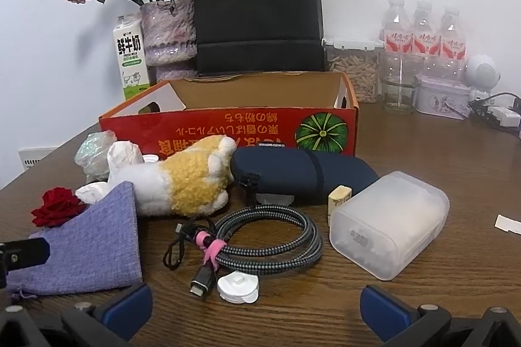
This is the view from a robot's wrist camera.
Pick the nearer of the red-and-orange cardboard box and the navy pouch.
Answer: the navy pouch
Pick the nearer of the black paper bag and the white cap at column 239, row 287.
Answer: the white cap
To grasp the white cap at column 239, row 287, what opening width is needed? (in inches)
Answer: About 1.1 in, judging by the image.
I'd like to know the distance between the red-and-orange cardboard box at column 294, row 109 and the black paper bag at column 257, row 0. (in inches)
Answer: Around 14.0 in, point to point.
